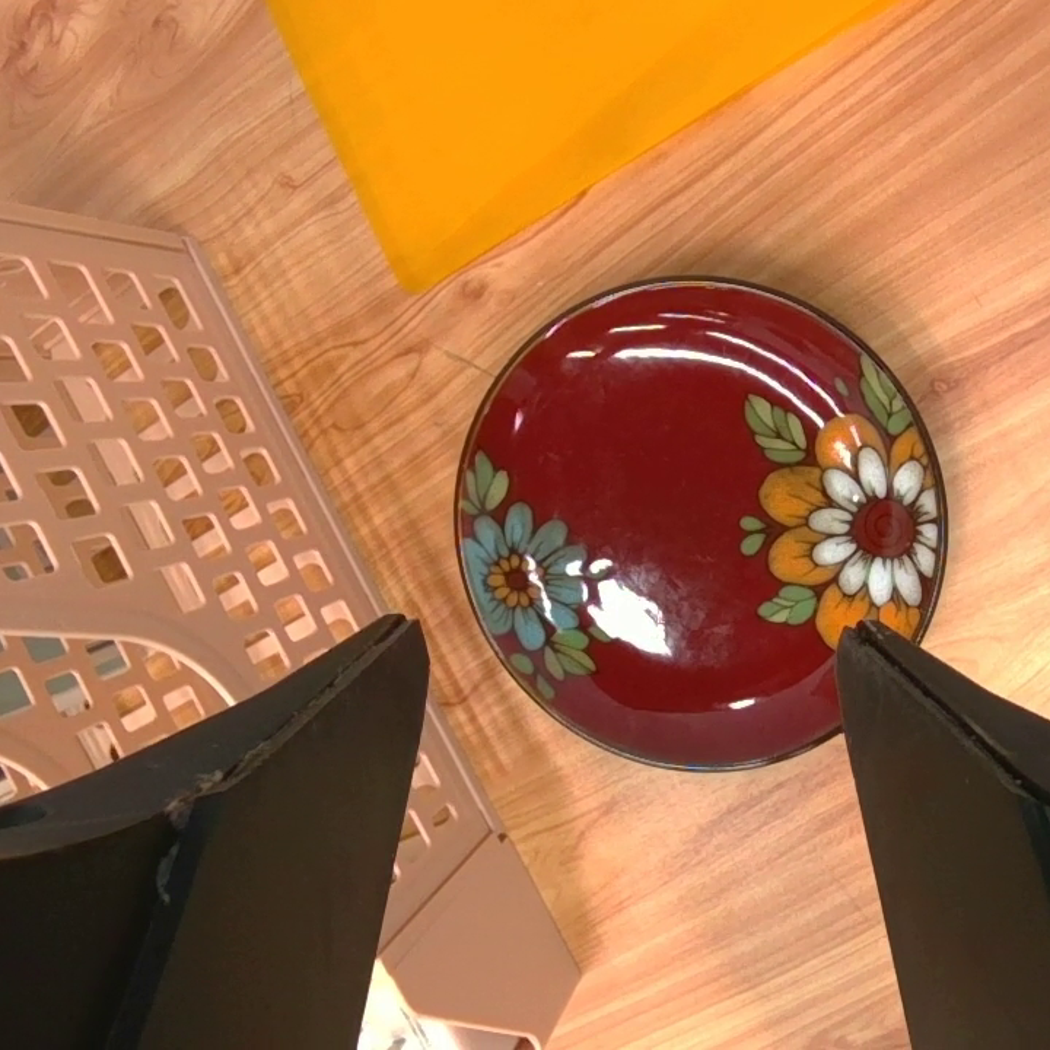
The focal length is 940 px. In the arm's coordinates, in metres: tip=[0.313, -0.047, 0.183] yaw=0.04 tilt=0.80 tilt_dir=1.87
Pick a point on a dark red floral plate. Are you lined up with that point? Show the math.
Dark red floral plate: pixel (696, 493)
Where the gripper would land, going straight down: (763, 518)
Error right in the image ≈ -0.022 m
Error up in the image ≈ 0.007 m
Image right, in the arm's axes = (cos(yaw), sin(yaw)) = (cos(0.04), sin(0.04)) = (0.999, 0.040)
Image up, in the arm's axes = (-sin(yaw), cos(yaw)) = (-0.040, 0.999)
Move = error right × image right + error up × image up = -0.022 × (0.999, 0.040) + 0.007 × (-0.040, 0.999) = (-0.022, 0.006) m
New position = tip + move = (0.313, -0.047) + (-0.022, 0.006) = (0.291, -0.041) m
Length of the move = √((-0.022)² + 0.006²) = 0.023 m
Lined up (within 0.02 m)? 0.023 ≥ 0.02, so no
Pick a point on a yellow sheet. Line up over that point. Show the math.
Yellow sheet: pixel (489, 99)
Where the gripper would land, going straight down: (763, 518)
Error right in the image ≈ -0.094 m
Error up in the image ≈ 0.139 m
Image right, in the arm's axes = (cos(yaw), sin(yaw)) = (cos(0.04), sin(0.04)) = (0.999, 0.040)
Image up, in the arm's axes = (-sin(yaw), cos(yaw)) = (-0.040, 0.999)
Move = error right × image right + error up × image up = -0.094 × (0.999, 0.040) + 0.139 × (-0.040, 0.999) = (-0.099, 0.135) m
New position = tip + move = (0.313, -0.047) + (-0.099, 0.135) = (0.214, 0.088) m
Length of the move = √((-0.099)² + 0.135²) = 0.167 m
Lined up already (within 0.02 m)? 0.167 ≥ 0.02, so no
